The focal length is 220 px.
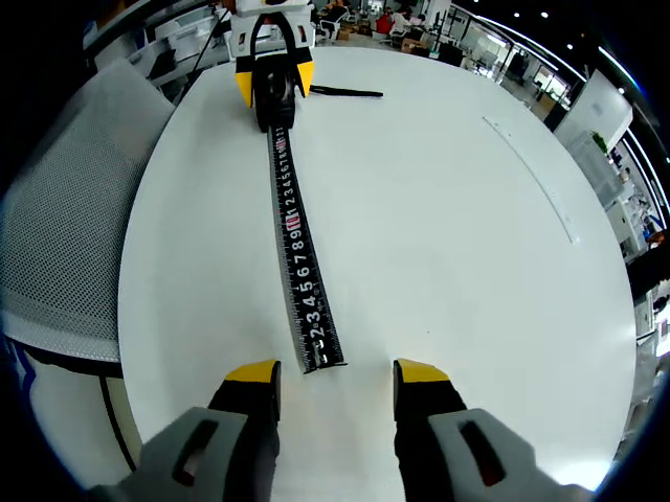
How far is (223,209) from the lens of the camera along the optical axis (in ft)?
0.551

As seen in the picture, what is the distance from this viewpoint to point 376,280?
15.3 cm

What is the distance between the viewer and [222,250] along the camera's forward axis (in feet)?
0.503

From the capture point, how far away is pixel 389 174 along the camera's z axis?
0.641 ft

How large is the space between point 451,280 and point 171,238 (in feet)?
0.781

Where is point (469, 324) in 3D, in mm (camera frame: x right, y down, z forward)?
(101, 51, 143)

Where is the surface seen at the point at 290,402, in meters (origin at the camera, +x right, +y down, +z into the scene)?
(-0.030, 0.090, 0.116)

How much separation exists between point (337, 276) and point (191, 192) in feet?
0.536

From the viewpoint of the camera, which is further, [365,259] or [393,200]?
[393,200]

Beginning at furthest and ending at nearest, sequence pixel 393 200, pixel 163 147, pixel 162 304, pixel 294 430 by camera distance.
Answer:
pixel 163 147 > pixel 393 200 > pixel 162 304 > pixel 294 430

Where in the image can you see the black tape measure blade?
(298, 263)

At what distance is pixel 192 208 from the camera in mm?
167

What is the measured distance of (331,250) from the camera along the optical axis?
15.9 centimetres

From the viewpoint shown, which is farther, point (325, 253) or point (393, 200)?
point (393, 200)

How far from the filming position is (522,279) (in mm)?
163

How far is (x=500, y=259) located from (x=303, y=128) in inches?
9.82

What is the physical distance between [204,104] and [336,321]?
393mm

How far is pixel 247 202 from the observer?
6.77 inches
